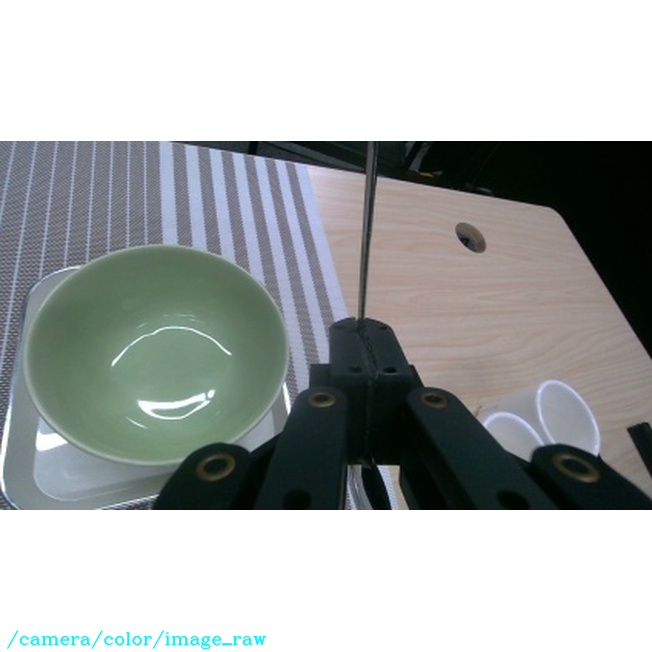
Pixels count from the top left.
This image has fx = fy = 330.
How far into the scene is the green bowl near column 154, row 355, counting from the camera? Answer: 217mm.
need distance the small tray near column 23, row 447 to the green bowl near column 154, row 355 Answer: 79mm.
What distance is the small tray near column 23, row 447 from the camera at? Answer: 179mm.
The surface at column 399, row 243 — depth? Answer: 376mm.
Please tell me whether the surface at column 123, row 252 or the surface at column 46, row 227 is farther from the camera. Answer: The surface at column 46, row 227.
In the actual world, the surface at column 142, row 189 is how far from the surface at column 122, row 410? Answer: 191mm.
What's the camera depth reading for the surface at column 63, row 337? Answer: 168mm.
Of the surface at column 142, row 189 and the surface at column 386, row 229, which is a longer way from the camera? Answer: The surface at column 386, row 229.
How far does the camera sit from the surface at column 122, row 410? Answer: 198mm.
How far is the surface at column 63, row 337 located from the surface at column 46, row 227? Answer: 125mm.
